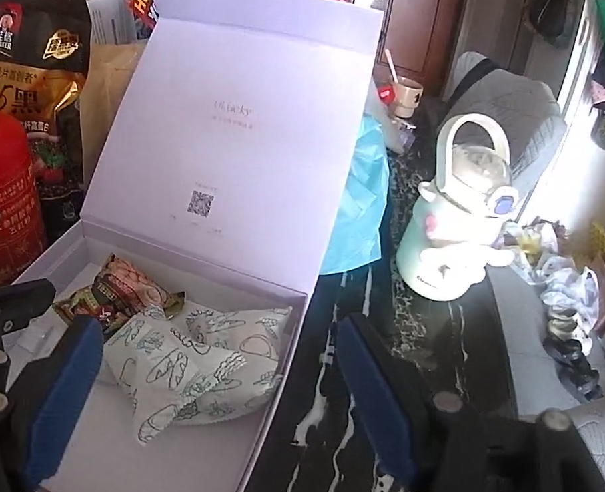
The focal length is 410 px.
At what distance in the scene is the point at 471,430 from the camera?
73 millimetres

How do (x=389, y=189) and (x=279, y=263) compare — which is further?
(x=389, y=189)

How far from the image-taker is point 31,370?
7.7cm

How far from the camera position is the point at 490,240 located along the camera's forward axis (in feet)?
1.258

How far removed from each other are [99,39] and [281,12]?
278 millimetres

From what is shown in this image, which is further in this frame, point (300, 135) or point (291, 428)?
point (300, 135)

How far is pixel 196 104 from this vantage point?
0.346m

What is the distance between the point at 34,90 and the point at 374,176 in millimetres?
348

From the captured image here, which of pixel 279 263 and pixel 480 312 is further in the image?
pixel 480 312

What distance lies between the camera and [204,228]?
33.7cm

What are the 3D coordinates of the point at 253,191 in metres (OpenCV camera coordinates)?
(-0.041, -0.045, 0.338)

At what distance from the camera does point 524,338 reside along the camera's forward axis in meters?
1.507

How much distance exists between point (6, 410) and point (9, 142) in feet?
0.944

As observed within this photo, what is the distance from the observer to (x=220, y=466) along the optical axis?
0.853 ft

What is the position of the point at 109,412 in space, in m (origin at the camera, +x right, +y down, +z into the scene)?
(-0.139, 0.130, 0.266)

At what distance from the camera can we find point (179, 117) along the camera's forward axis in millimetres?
345

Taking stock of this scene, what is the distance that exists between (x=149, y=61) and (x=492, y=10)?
135.21 inches

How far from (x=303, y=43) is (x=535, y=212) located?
2045 millimetres

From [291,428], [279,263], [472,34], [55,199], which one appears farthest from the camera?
[472,34]

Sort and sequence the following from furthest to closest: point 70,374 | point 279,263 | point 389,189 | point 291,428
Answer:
point 389,189 → point 279,263 → point 291,428 → point 70,374

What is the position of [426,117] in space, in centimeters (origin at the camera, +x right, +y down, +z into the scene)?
(31.2, -30.0, 93.5)

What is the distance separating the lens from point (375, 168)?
413 millimetres

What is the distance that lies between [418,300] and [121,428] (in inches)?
12.81
